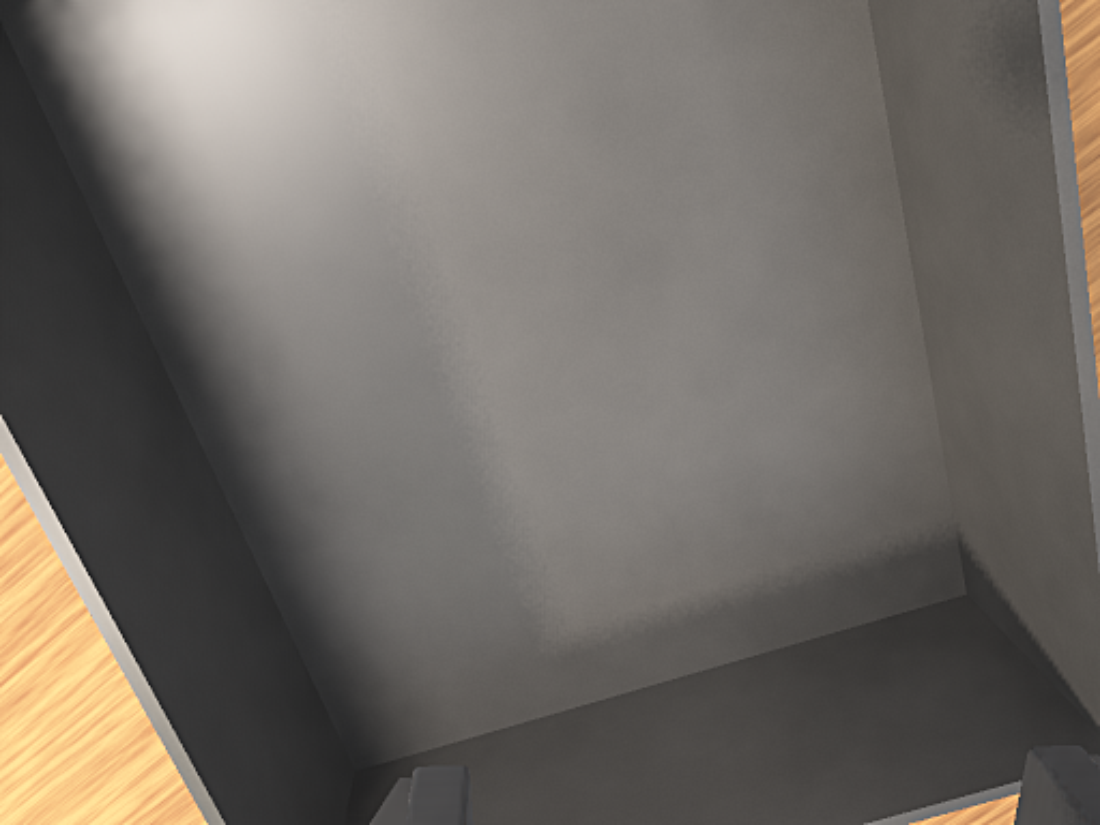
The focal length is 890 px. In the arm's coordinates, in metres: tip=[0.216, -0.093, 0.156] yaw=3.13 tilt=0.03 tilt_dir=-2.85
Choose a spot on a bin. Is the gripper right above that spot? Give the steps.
Bin: pixel (563, 396)
Where the gripper would land: (597, 378)
Offset right in the image: about -0.012 m
Offset up in the image: about -0.005 m
Image right, in the arm's axes = (cos(yaw), sin(yaw)) = (cos(3.13), sin(3.13)) = (-1.000, 0.012)
Image up, in the arm's axes = (-sin(yaw), cos(yaw)) = (-0.012, -1.000)
Move = offset right * image right + offset up * image up = -0.012 * (-1.000, 0.012) + (-0.005) * (-0.012, -1.000) = (0.012, 0.005) m
Goal = tip + move = (0.216, -0.093) + (0.012, 0.005) = (0.228, -0.088) m
Distance to move = sqrt(0.012^2 + 0.005^2) = 0.013 m
Lined up (within 0.02 m)? 0.013 < 0.02, so yes
